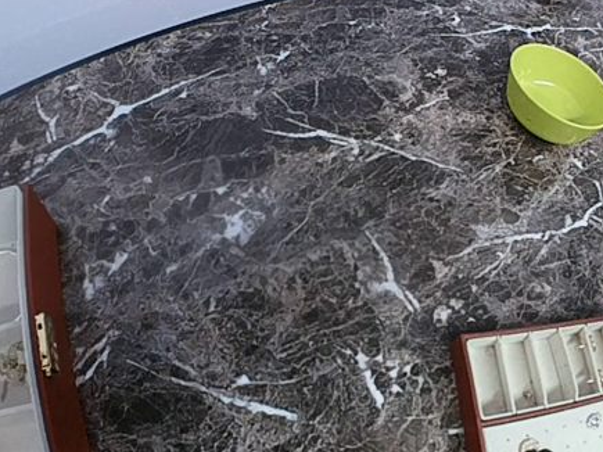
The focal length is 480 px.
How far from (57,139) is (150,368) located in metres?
0.222

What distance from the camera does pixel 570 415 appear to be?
0.861 ft

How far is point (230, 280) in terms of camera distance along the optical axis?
325mm

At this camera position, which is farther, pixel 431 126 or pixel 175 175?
pixel 431 126

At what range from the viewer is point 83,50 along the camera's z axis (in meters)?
0.445

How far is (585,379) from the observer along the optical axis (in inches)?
10.88

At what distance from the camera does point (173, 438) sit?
270 mm

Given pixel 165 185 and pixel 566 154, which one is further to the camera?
pixel 566 154

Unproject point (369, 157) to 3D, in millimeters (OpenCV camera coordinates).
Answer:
(56, -57, 387)

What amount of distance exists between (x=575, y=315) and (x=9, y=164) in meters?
0.489

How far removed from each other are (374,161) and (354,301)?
0.407 feet

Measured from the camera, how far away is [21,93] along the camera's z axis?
0.406 meters

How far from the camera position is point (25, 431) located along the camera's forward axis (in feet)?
0.842

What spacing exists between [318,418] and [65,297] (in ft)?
0.635

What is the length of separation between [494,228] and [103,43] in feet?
1.395

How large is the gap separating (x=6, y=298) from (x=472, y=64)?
0.480 m

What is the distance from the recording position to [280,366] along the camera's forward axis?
29.8 cm

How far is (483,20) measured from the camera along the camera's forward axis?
50.7 centimetres

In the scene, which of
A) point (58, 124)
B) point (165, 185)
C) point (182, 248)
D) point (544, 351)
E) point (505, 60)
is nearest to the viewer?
point (544, 351)

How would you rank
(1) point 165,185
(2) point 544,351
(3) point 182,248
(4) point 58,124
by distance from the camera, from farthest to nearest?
(4) point 58,124 → (1) point 165,185 → (3) point 182,248 → (2) point 544,351

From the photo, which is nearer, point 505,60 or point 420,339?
point 420,339

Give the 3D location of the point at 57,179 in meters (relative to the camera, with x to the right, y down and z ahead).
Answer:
(-0.202, -0.038, 0.359)

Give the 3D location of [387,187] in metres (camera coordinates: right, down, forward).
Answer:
(0.068, -0.030, 0.372)
